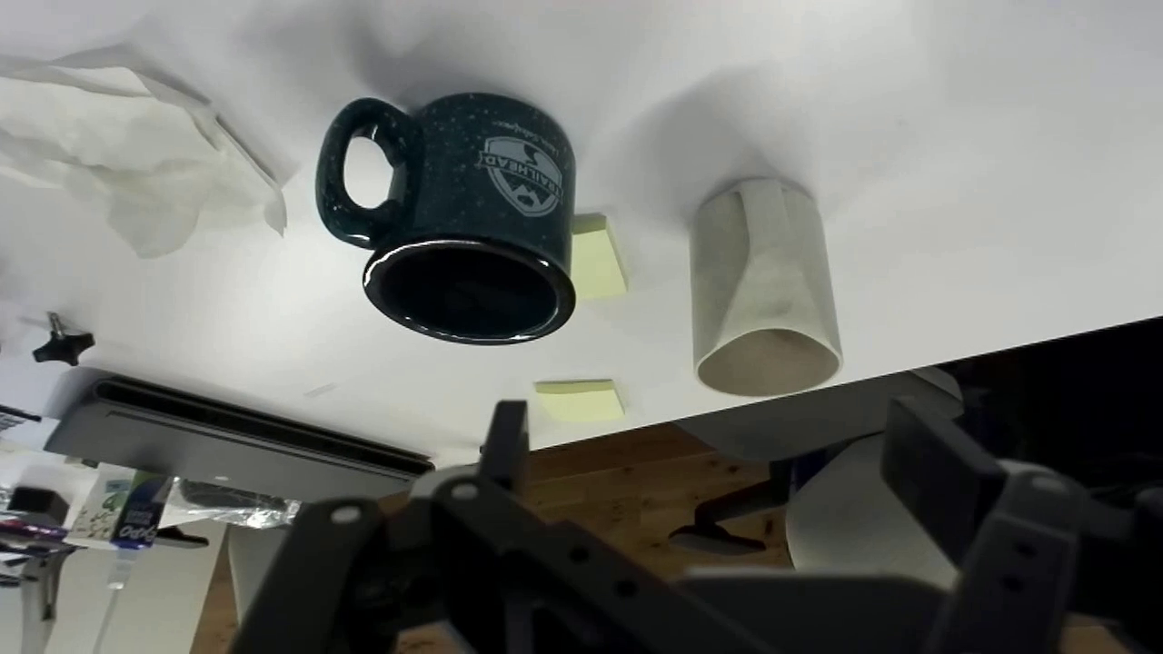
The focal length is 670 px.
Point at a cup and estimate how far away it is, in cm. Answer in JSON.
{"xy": [760, 282], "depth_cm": 32.7}
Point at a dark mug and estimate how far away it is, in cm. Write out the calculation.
Location: (466, 230)
Edges: (322, 218), (571, 218)
Size in pixels = 571 - 322 = 249 px
True size ≈ 11.3 cm
Depth = focal length · true size / size in pixels = 670 · 11.3 / 249 = 30.4 cm
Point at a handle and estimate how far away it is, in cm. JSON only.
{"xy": [369, 119], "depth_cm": 31.3}
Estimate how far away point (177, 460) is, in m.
0.816
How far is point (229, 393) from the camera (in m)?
0.696
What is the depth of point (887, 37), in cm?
29.4
